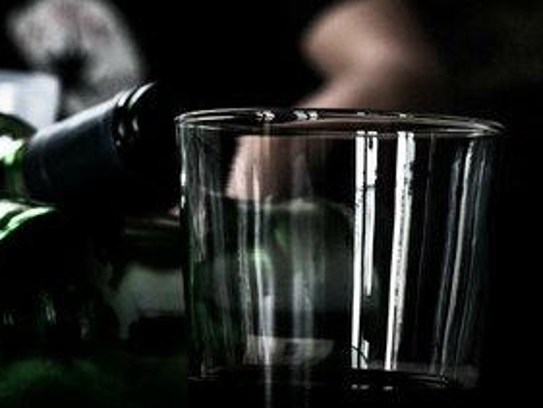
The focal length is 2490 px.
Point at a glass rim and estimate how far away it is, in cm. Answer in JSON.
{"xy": [339, 122], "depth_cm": 64.4}
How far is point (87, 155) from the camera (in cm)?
72.8
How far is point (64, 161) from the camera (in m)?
0.740
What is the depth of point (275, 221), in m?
0.647
